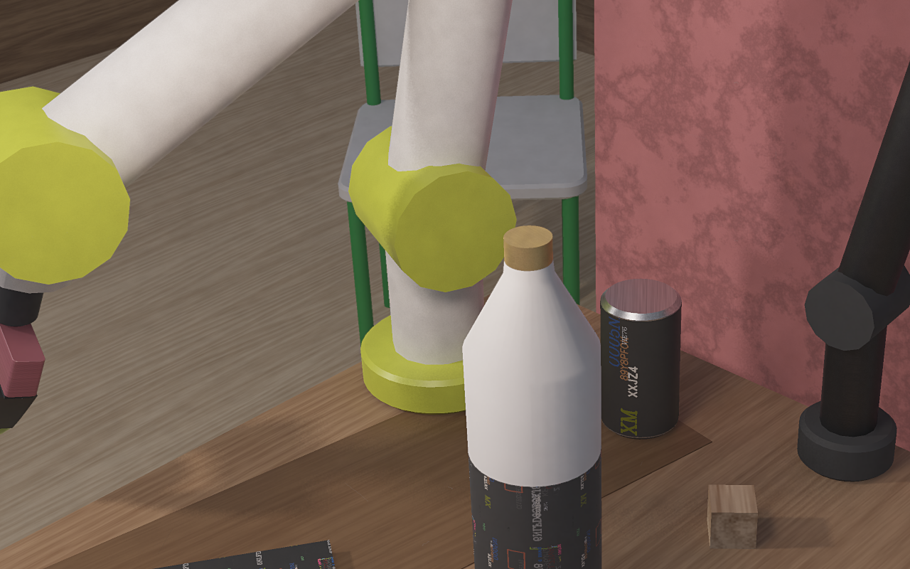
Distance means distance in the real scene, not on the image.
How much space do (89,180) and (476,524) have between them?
0.361 m

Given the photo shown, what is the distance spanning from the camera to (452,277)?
124.9 centimetres

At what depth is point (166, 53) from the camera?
1.073 m

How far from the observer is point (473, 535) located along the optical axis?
101.4 cm

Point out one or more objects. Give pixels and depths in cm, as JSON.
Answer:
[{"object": "can", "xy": [640, 358], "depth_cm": 121.1}, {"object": "bottle", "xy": [533, 418], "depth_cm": 92.6}]

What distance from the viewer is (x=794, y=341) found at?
1.446 m

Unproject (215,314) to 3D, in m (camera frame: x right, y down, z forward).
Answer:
(-0.509, 0.064, 3.181)

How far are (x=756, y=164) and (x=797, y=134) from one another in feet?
0.197

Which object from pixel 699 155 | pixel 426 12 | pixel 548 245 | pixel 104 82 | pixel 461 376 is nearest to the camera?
pixel 548 245

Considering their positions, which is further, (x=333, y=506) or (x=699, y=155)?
(x=699, y=155)

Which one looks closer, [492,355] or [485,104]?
[492,355]

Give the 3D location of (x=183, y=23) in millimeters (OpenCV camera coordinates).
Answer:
(-196, -188, 1080)

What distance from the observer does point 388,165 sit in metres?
1.251

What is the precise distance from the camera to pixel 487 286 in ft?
10.596

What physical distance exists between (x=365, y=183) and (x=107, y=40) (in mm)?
3602

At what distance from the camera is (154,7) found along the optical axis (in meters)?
4.738

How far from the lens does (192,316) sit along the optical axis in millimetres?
3178

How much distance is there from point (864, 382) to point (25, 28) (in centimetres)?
376.2
